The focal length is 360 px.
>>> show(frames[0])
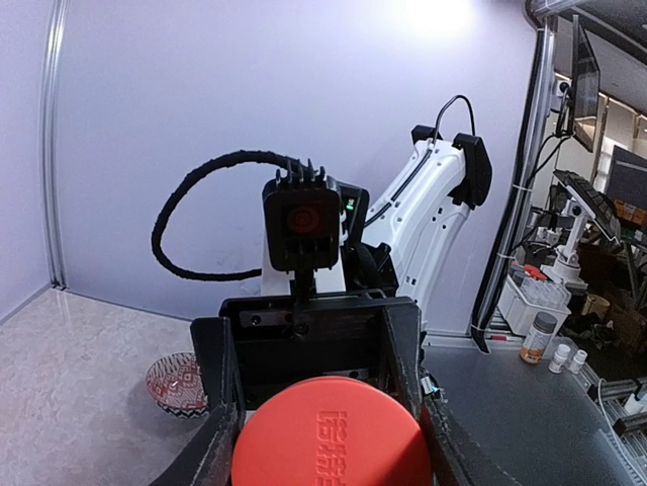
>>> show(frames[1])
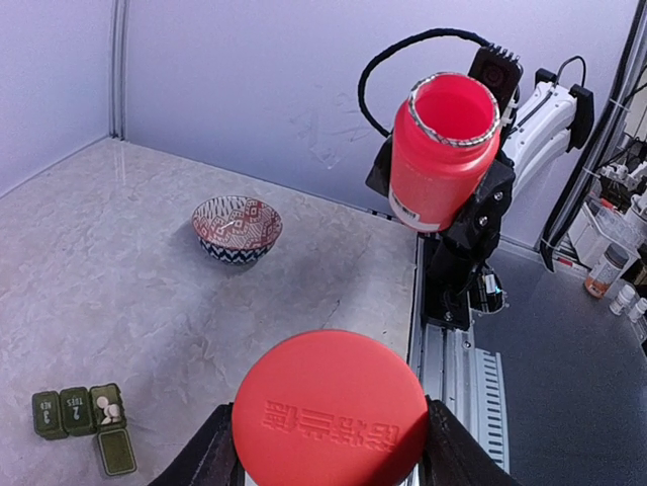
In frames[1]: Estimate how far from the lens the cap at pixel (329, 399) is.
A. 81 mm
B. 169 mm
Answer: A
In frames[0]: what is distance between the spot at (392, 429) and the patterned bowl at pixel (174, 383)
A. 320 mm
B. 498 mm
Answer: B
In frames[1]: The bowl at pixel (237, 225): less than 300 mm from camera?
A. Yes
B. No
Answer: B
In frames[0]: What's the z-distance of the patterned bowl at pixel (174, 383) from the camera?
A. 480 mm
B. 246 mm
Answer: A
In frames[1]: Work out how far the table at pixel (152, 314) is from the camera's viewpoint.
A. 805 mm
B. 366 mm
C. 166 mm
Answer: B
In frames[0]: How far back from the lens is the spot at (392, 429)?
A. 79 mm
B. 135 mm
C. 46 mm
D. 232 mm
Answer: A
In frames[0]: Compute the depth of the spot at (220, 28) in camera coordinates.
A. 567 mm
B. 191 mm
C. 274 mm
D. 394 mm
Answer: A
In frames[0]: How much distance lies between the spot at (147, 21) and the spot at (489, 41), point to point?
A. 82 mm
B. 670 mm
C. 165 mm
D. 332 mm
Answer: B
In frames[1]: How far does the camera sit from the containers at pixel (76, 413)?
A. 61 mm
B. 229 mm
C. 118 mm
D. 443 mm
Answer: B
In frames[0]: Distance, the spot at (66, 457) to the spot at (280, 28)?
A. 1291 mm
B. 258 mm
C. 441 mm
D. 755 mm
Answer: D
